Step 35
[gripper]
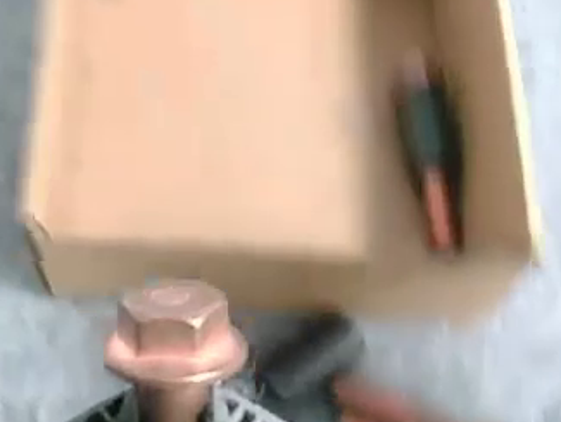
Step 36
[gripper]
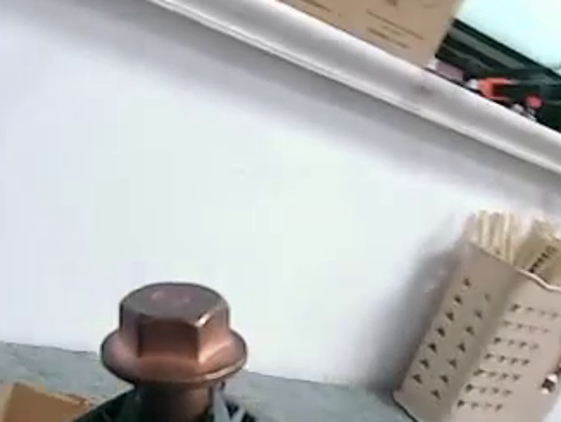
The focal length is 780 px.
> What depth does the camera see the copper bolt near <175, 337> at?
10.7 centimetres
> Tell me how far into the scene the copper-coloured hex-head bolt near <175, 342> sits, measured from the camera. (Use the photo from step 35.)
10.7 centimetres
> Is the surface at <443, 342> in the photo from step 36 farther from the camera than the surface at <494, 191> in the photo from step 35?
yes
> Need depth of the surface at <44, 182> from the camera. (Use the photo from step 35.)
22.3 centimetres
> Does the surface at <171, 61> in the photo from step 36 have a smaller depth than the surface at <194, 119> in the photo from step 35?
no
